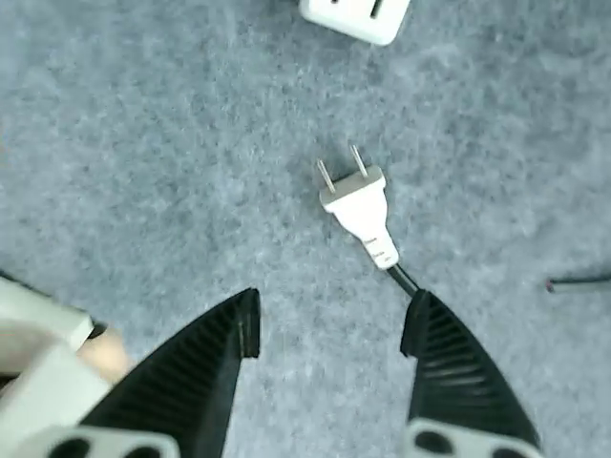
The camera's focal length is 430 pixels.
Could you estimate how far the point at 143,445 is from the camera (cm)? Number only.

7.2

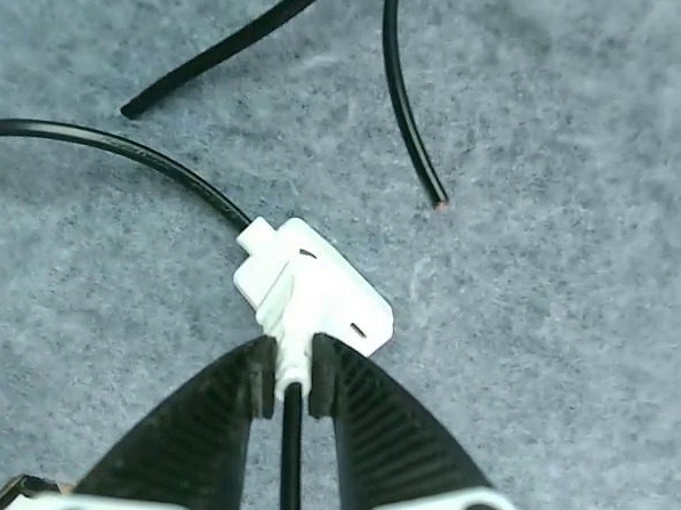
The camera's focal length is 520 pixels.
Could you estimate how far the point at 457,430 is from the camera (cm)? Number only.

20.8

